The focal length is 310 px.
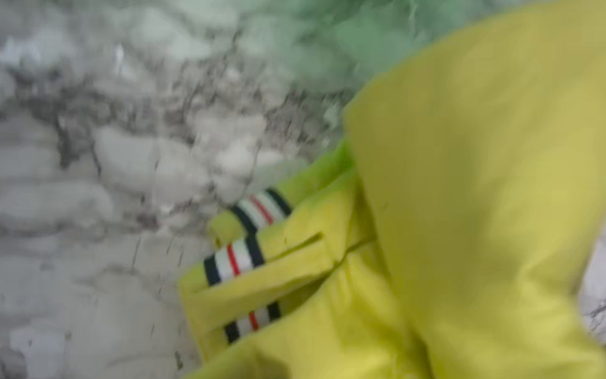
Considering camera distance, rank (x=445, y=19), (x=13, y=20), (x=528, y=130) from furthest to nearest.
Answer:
(x=445, y=19)
(x=13, y=20)
(x=528, y=130)

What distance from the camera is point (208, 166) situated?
0.406 feet

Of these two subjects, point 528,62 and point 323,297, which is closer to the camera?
point 528,62

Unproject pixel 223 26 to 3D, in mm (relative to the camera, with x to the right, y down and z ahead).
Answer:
(-34, -64, 137)

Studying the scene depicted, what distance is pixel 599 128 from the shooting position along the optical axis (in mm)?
79

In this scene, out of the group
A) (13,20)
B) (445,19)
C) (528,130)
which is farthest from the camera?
(445,19)

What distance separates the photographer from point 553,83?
0.077 meters

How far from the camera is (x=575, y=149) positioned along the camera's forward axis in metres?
0.078

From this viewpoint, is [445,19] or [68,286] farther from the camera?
[445,19]

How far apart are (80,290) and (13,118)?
2.20 inches

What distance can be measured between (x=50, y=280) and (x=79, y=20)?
8.5 cm

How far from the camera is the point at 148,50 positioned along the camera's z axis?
0.391ft

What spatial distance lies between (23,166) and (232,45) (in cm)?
8.9

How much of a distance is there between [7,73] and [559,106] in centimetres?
15.4

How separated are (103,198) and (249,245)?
53 mm

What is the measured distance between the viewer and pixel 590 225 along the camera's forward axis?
83 millimetres

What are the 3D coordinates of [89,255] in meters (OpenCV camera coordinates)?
(-0.072, 0.021, 0.098)

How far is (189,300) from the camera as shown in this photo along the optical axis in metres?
0.102

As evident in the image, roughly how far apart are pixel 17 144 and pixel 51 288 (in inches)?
1.76

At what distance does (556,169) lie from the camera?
3.05 inches

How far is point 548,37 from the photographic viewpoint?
0.256ft

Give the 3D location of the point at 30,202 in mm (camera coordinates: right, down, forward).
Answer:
(-88, 4, 92)

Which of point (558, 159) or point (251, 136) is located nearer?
point (558, 159)
